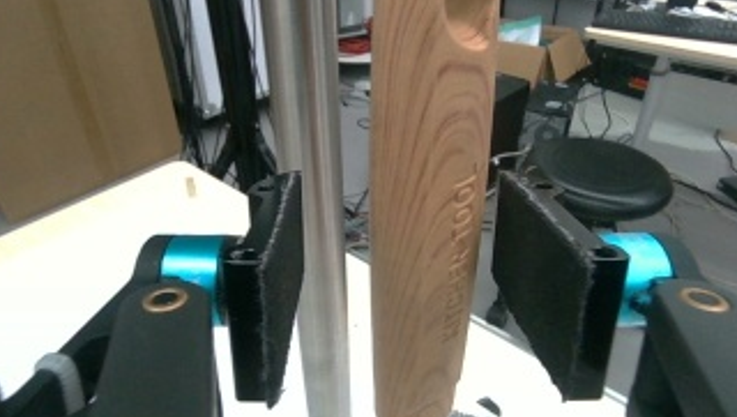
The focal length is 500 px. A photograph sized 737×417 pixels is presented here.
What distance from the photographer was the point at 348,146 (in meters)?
2.363

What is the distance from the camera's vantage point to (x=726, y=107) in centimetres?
162.2

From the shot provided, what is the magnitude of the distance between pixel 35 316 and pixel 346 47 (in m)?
2.805

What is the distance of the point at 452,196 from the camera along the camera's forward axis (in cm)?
8.4

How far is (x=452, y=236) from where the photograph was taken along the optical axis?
0.087 meters

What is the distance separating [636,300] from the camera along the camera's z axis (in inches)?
3.04

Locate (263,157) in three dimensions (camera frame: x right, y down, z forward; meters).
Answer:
(-0.346, -0.168, 1.632)

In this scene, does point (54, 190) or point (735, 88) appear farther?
point (54, 190)

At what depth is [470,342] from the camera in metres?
0.505

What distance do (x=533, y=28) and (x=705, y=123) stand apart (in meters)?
1.182

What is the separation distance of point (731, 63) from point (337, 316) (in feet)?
4.465

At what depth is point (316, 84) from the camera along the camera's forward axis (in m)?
0.126

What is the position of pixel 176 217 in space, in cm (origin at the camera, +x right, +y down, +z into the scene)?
(-26.6, 1.2, 67.9)

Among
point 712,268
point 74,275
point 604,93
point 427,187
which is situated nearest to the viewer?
point 427,187

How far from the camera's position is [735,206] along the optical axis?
1.767 metres

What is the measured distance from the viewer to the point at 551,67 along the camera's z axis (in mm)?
2397

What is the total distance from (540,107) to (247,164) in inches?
39.81

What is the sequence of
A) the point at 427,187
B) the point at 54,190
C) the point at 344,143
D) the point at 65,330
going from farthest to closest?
the point at 344,143
the point at 54,190
the point at 65,330
the point at 427,187

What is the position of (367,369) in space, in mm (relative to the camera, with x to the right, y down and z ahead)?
(-2, 147, 463)

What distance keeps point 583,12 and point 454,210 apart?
3.181m

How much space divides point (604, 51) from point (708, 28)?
4.740 feet

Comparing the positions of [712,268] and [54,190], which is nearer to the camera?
[712,268]

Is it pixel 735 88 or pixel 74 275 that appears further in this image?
pixel 735 88
